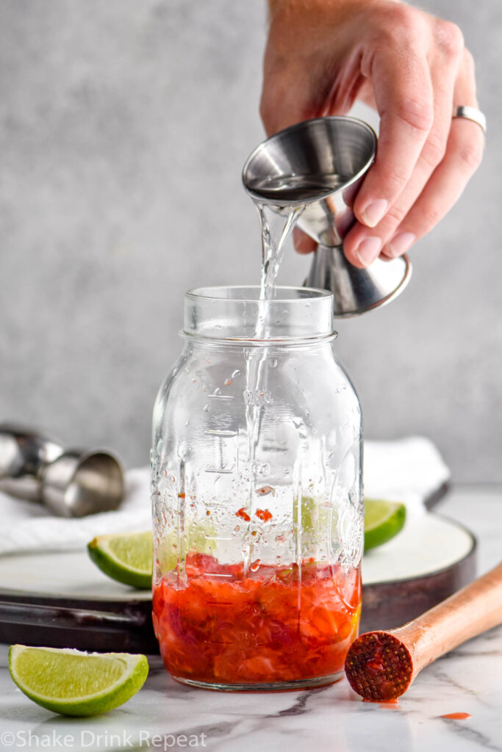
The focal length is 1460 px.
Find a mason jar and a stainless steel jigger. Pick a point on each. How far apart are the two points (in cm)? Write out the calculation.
Mason jar: at (256, 494), depth ~ 61.8 cm
Stainless steel jigger: at (328, 204), depth ~ 63.7 cm
Difference in the image plane ~ 12.9 cm
Depth difference = 63.7 - 61.8 = 1.9 cm
Distance = sqrt(difference in the image plane**2 + depth difference**2) = sqrt(12.9**2 + 1.9**2) = 13.0 cm
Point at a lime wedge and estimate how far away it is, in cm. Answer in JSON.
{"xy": [76, 678], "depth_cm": 58.5}
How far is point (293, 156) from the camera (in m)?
0.677
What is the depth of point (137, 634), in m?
0.648
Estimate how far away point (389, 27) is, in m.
0.674
